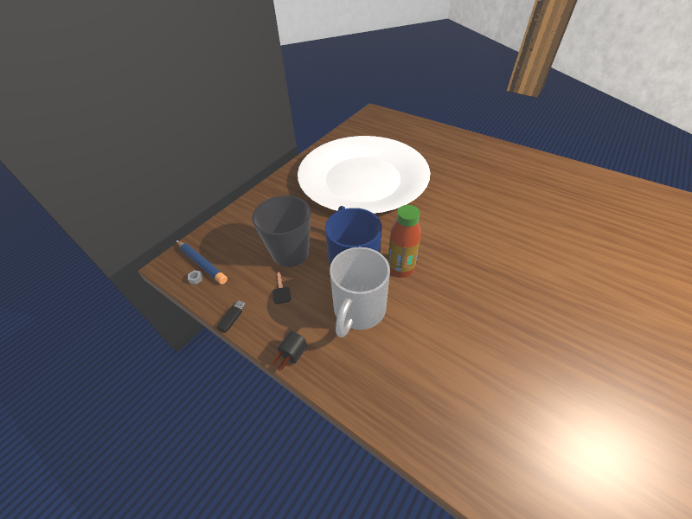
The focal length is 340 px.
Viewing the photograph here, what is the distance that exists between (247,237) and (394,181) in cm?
31.2

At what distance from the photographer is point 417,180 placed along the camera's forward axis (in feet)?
2.194

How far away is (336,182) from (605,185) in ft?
1.739

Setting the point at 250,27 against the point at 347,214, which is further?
the point at 250,27

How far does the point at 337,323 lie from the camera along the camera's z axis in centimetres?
40.9

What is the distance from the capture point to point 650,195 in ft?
2.097

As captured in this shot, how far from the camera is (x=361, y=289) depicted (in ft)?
1.688

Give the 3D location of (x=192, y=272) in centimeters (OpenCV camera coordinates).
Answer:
(-24.5, 2.0, 54.0)

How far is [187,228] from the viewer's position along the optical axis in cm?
99.7

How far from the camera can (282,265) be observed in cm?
55.4

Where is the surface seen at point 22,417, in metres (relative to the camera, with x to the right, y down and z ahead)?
(-1.012, 0.495, 1.058)

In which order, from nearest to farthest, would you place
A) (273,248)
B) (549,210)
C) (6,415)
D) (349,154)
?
(273,248)
(549,210)
(349,154)
(6,415)

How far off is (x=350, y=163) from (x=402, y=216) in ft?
1.082

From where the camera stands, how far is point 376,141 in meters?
0.761

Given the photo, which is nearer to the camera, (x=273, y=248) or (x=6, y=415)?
(x=273, y=248)

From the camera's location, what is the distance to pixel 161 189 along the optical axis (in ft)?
2.878

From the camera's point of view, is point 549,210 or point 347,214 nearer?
point 347,214

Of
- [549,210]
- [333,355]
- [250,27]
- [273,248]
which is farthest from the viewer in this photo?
[250,27]

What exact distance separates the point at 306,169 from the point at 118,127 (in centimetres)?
42.7

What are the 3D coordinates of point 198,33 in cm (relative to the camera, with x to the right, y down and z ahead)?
(-34.5, -52.9, 79.0)

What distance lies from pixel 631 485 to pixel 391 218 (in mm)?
463

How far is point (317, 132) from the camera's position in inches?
84.40

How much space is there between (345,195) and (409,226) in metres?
0.238
